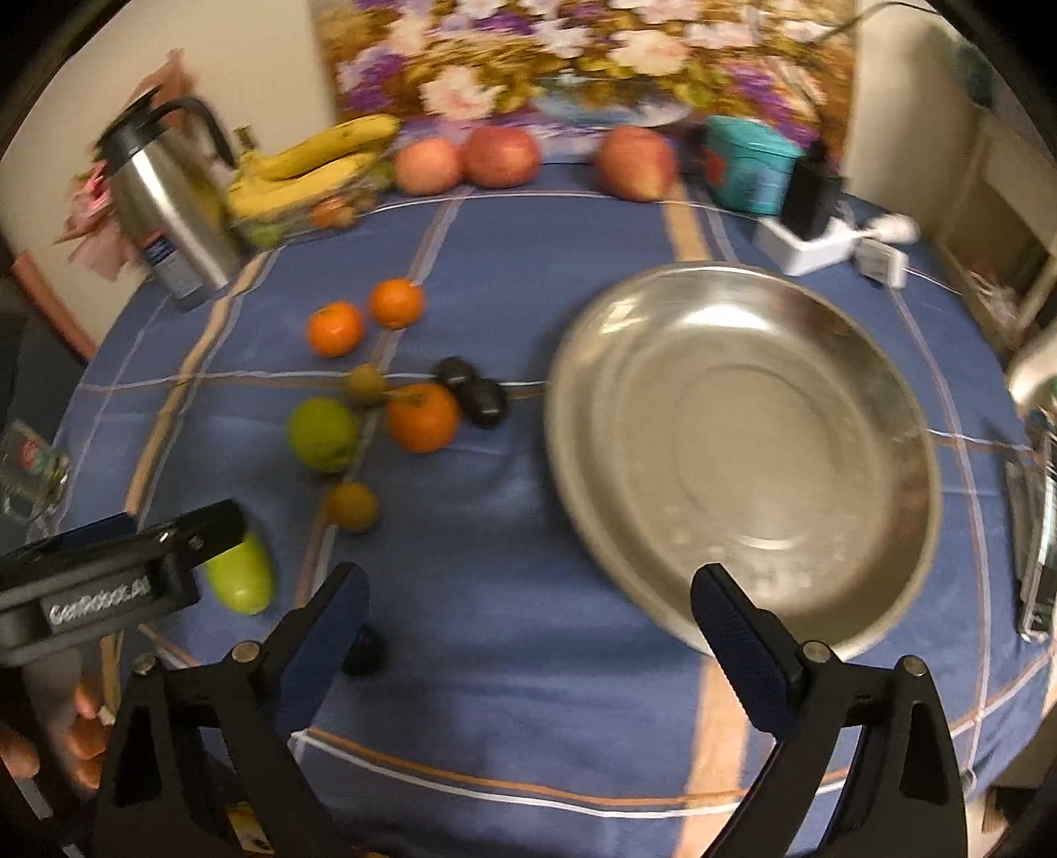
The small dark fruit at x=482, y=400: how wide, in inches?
0.9 inches

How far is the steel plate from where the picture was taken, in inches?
8.1 inches

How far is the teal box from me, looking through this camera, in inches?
9.7 inches

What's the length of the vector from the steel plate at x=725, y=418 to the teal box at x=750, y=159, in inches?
10.3 inches

